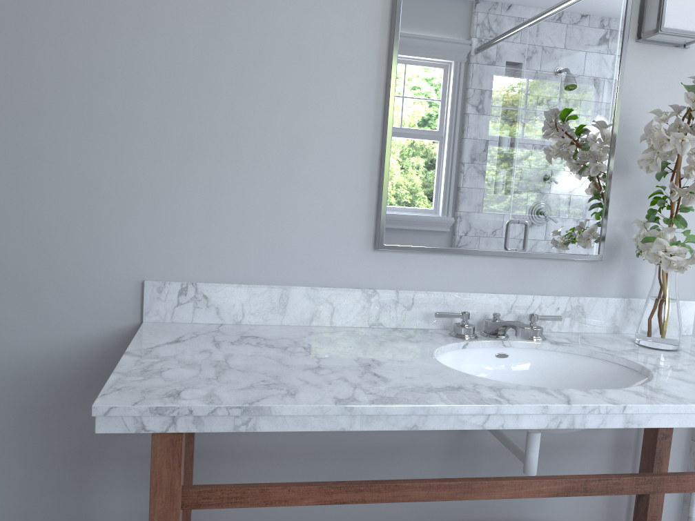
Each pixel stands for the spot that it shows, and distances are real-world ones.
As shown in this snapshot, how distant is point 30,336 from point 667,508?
79.4 inches

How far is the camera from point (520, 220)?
1.76m

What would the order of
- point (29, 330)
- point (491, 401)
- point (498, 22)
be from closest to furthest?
point (491, 401)
point (29, 330)
point (498, 22)

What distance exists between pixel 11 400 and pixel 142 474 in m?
0.39

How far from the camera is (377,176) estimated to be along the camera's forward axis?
1.69 m

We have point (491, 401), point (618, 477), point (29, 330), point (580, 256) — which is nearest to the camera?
point (491, 401)

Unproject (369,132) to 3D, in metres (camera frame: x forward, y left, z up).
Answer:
(1.68, -0.06, 0.35)

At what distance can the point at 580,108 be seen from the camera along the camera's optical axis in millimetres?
1758

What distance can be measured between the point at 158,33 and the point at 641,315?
1.52 meters

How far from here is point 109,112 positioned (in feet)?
5.06

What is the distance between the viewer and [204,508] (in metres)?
1.11

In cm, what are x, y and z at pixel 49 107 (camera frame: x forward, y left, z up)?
(152, 74, 38)

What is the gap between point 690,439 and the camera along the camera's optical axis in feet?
6.56

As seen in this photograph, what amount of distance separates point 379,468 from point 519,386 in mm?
694

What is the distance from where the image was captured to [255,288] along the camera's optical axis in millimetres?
1649

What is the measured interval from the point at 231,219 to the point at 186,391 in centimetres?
64

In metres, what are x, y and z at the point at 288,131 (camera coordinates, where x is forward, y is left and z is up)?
(1.63, 0.16, 0.34)

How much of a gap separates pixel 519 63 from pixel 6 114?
1345mm

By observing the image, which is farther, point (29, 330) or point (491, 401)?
point (29, 330)

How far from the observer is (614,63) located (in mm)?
1759

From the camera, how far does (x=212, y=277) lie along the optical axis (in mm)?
1643

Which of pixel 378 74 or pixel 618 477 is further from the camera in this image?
pixel 378 74
